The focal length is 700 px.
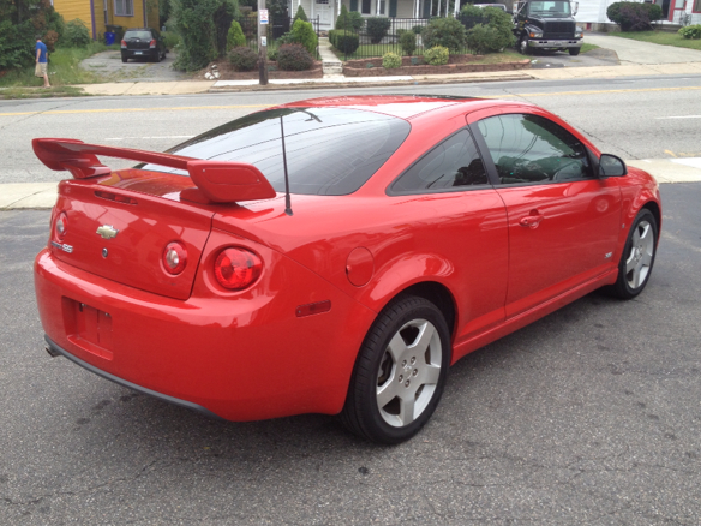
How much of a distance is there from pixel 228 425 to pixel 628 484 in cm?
186

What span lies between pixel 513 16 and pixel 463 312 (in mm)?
29696

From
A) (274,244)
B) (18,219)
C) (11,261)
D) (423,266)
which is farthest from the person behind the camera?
(18,219)

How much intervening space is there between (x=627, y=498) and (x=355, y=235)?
5.10ft

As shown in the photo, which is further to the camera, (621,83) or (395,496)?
(621,83)

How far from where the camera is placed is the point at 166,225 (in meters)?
2.82

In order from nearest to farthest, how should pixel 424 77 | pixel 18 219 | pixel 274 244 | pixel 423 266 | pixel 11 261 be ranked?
pixel 274 244 → pixel 423 266 → pixel 11 261 → pixel 18 219 → pixel 424 77

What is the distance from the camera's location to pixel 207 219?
2739 millimetres

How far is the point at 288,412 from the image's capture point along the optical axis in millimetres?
2910

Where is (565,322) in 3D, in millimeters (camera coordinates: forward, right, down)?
(4791, 1481, 408)

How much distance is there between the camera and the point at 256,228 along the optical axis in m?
2.70

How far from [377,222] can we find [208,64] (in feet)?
83.5

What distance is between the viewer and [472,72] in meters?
24.5

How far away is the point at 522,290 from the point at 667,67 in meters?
23.2

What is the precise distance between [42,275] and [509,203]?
2354 mm

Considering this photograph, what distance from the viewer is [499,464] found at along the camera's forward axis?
123 inches

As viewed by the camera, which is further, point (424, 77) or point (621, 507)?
point (424, 77)

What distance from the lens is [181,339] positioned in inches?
106

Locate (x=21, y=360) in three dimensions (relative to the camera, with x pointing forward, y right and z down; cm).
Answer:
(416, -196, 58)

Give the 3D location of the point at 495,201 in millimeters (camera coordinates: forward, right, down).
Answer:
(3636, 755, -323)

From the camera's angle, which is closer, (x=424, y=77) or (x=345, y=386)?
(x=345, y=386)

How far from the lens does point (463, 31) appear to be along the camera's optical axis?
26207mm

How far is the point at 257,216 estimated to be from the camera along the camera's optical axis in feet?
9.05
